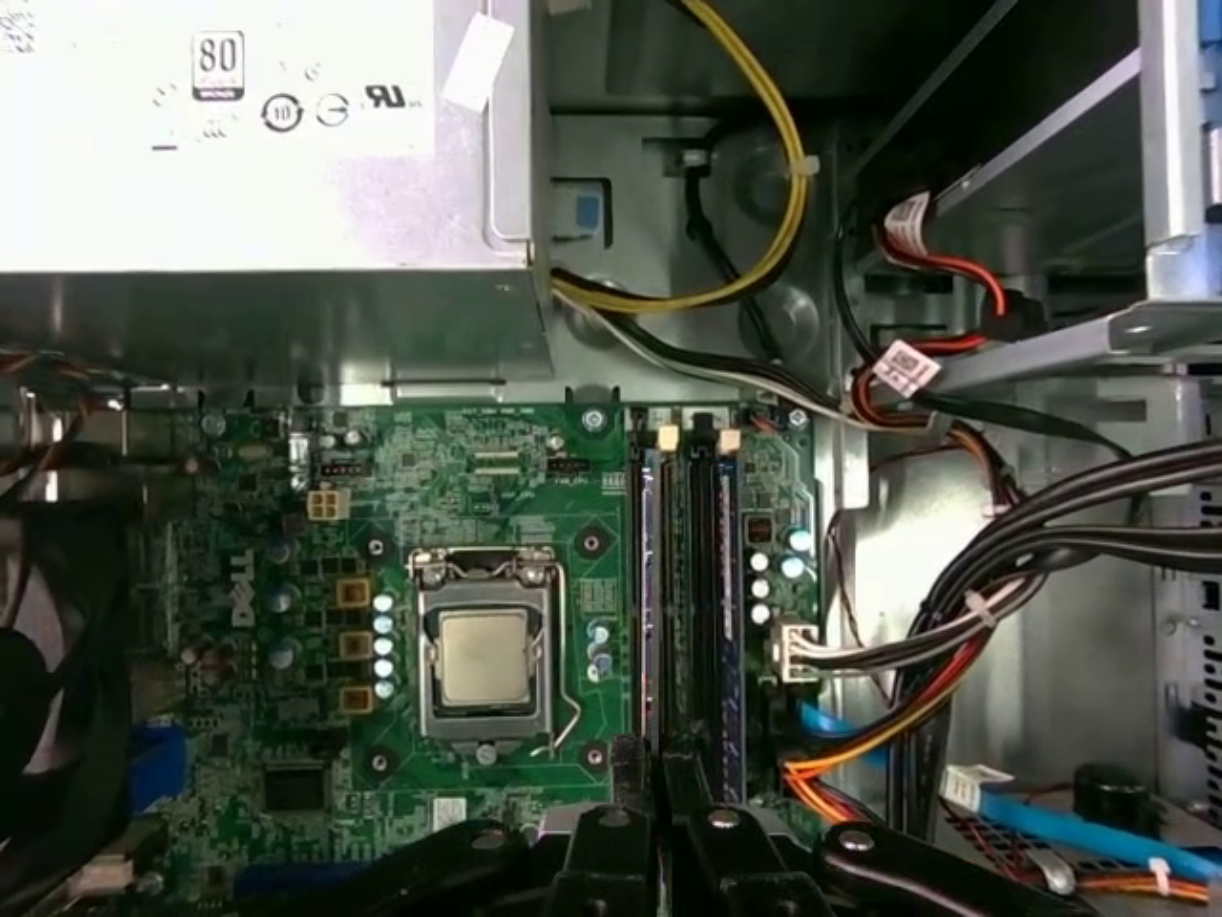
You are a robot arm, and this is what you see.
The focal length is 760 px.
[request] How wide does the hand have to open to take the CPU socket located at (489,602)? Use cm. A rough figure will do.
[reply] 5cm.
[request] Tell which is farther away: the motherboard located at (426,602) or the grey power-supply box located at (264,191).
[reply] The motherboard.
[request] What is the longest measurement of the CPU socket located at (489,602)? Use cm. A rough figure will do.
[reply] 7cm.
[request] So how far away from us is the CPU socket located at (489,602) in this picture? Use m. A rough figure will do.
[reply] 0.26m.
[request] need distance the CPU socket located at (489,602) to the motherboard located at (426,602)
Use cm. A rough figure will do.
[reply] 2cm.
